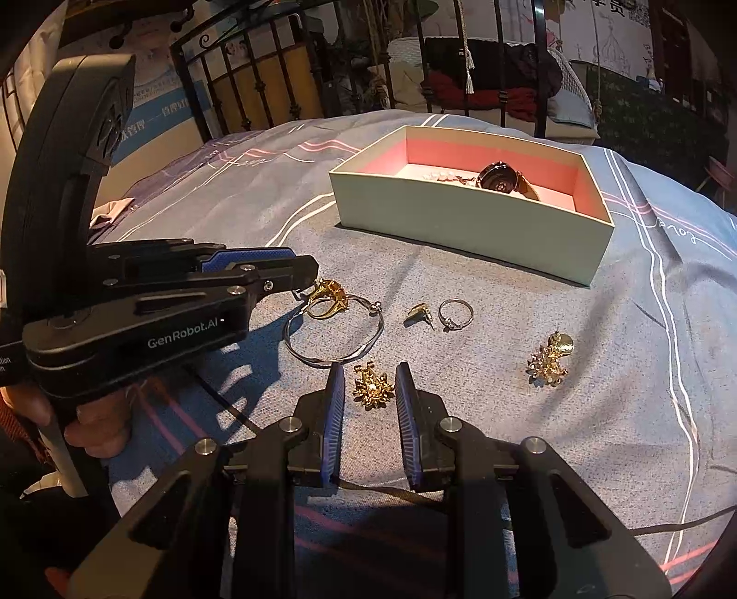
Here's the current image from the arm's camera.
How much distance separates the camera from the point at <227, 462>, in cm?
About 6.2 cm
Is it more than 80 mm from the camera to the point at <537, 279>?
Yes
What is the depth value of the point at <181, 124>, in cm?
About 79.7 cm
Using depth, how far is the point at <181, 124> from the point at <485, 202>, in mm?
About 1223 mm
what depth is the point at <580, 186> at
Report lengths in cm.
About 19.5 cm
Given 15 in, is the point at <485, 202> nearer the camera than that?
Yes
